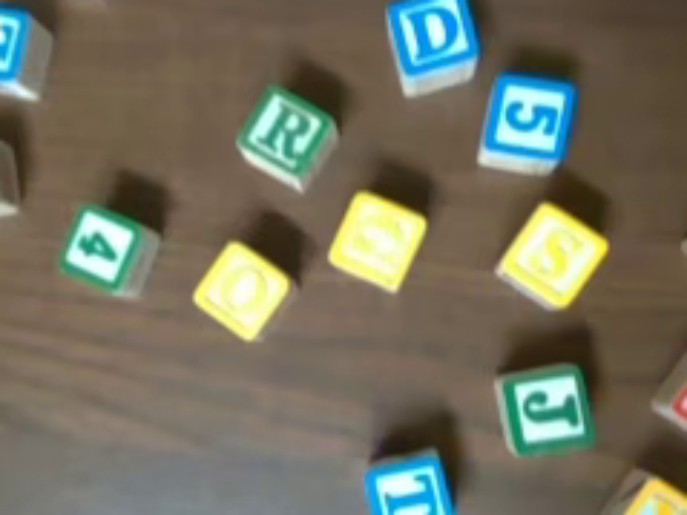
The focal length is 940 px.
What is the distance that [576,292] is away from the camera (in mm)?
364

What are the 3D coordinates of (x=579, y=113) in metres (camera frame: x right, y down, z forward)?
(0.094, -0.057, 0.401)

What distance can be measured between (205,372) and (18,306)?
0.09m

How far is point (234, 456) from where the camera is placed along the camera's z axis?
39.6cm

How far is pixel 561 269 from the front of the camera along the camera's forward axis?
36.6 cm

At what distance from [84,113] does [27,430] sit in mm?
145

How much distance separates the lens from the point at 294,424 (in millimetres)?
396

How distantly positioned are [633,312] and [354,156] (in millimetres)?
130

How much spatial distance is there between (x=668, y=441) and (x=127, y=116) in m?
0.27

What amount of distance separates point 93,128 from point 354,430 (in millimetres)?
177

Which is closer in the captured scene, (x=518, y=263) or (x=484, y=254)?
(x=518, y=263)

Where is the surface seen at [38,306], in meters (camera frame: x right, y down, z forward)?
(-0.137, 0.022, 0.409)

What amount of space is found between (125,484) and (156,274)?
0.308 ft

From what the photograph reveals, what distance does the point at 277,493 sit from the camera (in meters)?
0.39

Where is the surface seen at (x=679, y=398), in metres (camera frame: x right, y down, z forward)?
(0.123, 0.053, 0.358)

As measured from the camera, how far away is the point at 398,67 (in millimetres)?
408

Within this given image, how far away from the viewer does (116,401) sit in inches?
15.82

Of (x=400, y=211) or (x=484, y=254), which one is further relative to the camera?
(x=484, y=254)

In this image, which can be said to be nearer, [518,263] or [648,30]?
[518,263]

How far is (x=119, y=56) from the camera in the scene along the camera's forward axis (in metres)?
0.42

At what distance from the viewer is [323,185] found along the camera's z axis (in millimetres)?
405
